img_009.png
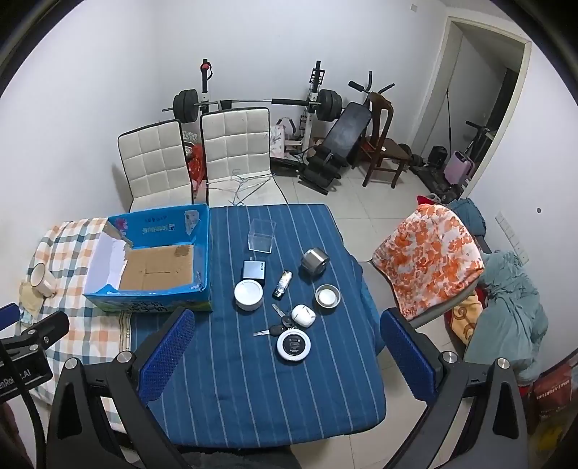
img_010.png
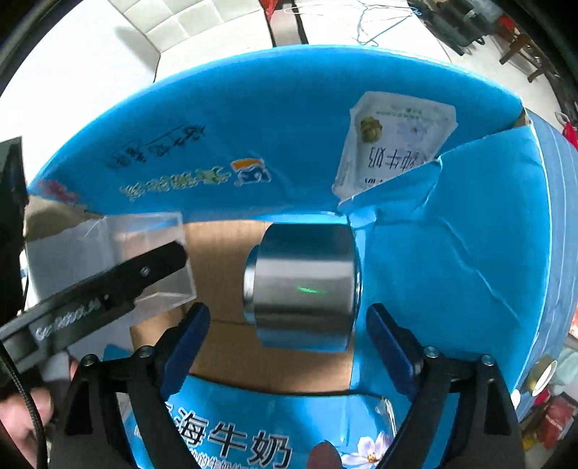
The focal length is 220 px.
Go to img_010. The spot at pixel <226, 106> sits 7 cm from the camera.
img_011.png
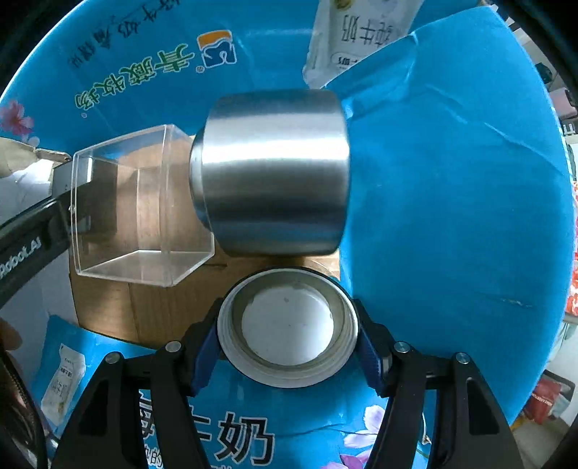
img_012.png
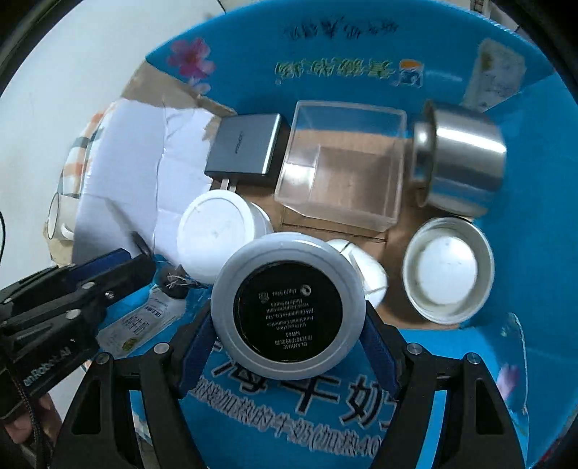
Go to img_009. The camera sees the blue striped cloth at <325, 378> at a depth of 42 cm.
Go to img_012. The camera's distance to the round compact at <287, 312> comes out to 9 cm.
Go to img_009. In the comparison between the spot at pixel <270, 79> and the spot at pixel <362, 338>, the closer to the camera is the spot at pixel <362, 338>.
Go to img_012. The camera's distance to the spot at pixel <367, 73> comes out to 9 cm.
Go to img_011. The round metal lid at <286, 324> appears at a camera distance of 10 cm.
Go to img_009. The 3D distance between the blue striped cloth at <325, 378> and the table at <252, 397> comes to 16 cm.
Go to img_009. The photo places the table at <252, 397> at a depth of 38 cm.
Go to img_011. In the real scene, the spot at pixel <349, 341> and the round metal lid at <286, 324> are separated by 3 cm, point to point.
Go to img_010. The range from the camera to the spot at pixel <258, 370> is 18 cm.
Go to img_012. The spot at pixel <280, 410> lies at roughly 9 cm from the camera.
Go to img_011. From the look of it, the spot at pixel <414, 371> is 6 cm from the camera.
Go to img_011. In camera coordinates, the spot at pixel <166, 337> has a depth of 15 cm.
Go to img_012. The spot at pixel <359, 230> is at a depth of 13 cm.
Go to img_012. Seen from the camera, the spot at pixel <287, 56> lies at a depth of 9 cm.
